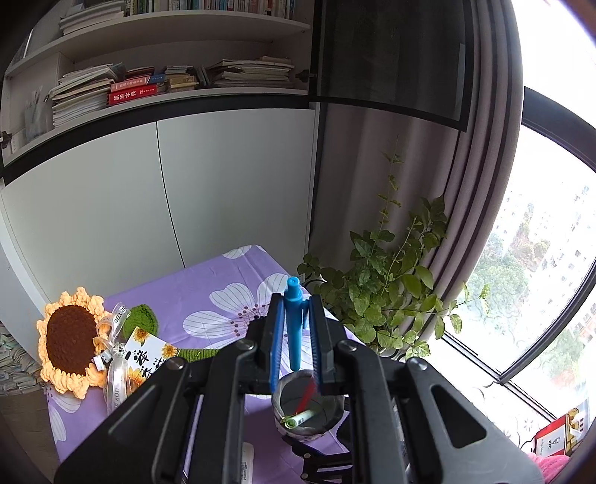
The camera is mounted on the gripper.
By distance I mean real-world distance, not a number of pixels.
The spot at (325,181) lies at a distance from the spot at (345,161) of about 139 mm.
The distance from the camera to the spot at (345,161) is 787 mm.
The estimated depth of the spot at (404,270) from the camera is 626 mm.
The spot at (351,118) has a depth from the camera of 698 mm.
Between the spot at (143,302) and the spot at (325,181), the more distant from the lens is the spot at (325,181).
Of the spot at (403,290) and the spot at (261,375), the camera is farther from the spot at (403,290).
